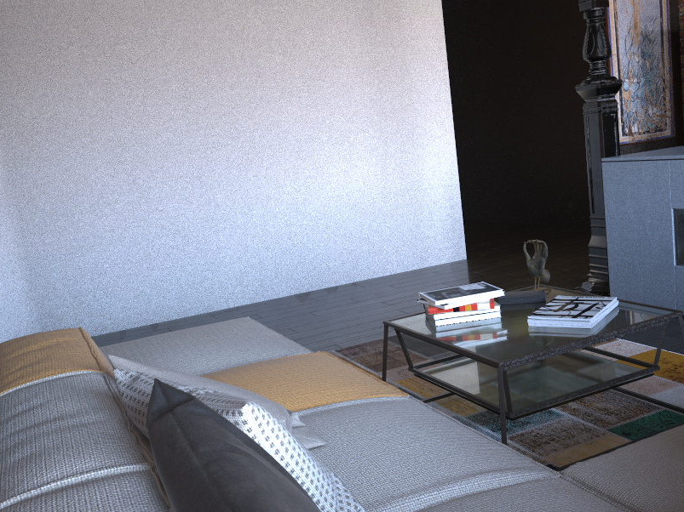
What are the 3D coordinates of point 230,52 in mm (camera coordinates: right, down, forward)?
(-792, -1452, 5462)

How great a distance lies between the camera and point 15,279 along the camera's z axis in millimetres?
5026

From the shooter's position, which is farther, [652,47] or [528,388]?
[652,47]

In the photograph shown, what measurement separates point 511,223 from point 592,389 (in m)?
5.99

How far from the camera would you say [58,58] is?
198 inches

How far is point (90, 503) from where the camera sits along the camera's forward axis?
42.1 inches

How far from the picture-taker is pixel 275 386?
7.37ft

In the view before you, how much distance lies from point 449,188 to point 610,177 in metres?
2.21

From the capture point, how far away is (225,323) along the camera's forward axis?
339 centimetres

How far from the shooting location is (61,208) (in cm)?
510

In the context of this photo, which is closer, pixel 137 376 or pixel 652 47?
pixel 137 376

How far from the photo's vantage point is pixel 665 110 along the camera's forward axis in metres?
7.11

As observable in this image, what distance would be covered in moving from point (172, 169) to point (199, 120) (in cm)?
40

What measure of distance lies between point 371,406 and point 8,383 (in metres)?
0.91

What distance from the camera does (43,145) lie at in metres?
5.03

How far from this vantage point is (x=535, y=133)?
25.1ft

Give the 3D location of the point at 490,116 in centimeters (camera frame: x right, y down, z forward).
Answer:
(163, -154, 830)

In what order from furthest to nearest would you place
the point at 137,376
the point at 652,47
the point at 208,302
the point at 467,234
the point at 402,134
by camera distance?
the point at 467,234
the point at 652,47
the point at 402,134
the point at 208,302
the point at 137,376

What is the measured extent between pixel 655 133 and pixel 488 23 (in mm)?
2162

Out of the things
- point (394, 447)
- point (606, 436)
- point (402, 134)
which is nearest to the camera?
point (394, 447)

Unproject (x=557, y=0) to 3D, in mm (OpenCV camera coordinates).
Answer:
(2009, -2384, 7031)

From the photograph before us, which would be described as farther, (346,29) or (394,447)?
(346,29)

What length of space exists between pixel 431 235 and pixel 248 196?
1.60m
